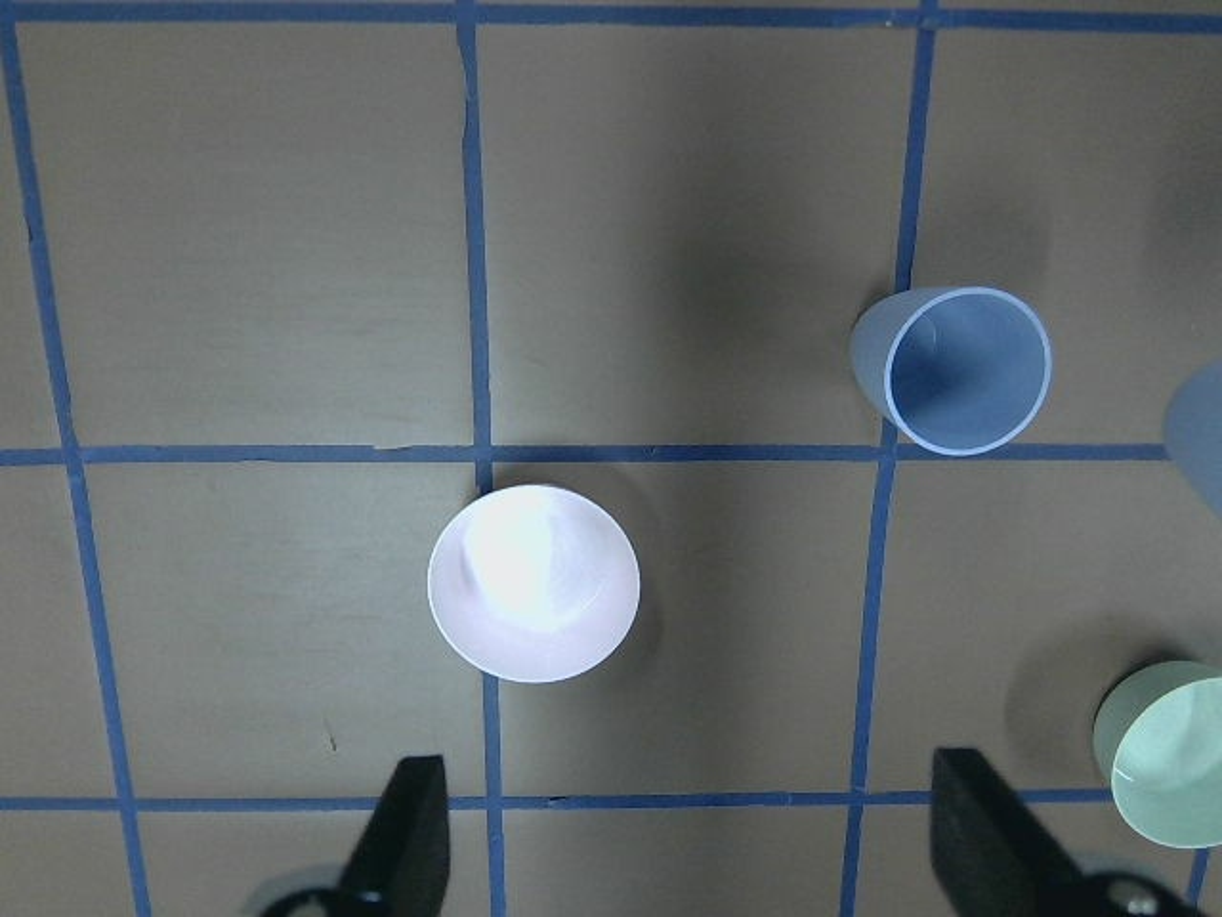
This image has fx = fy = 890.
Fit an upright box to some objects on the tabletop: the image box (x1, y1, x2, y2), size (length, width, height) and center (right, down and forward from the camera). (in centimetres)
1. blue cup: [852, 287, 1052, 457]; [8.0, 8.0, 8.9]; [16.6, -5.1, 46.0] cm
2. white bowl: [428, 485, 640, 684]; [11.6, 10.1, 4.2]; [-4.4, 7.1, 51.9] cm

